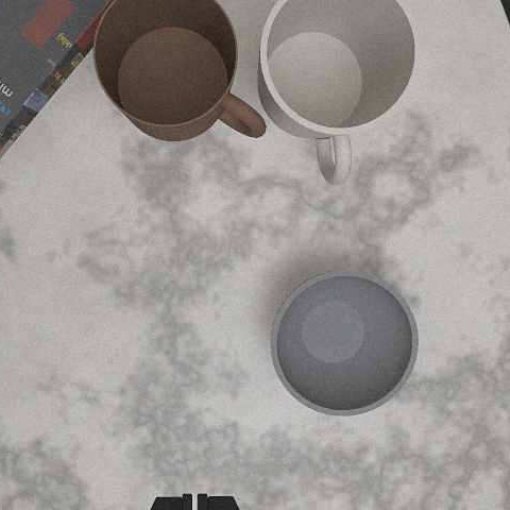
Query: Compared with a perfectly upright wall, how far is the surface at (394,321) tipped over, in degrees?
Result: 29°
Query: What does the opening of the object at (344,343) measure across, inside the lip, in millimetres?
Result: 91 mm
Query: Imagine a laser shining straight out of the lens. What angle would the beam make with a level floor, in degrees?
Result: 83°
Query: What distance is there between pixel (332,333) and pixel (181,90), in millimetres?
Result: 203 mm
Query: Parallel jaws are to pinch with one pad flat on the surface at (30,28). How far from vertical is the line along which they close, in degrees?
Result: 0°
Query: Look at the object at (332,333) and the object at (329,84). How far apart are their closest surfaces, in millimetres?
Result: 56 mm
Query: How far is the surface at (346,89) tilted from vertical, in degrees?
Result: 90°
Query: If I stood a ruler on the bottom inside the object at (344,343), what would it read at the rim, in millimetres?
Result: 38 mm
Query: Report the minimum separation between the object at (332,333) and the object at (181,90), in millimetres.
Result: 98 mm
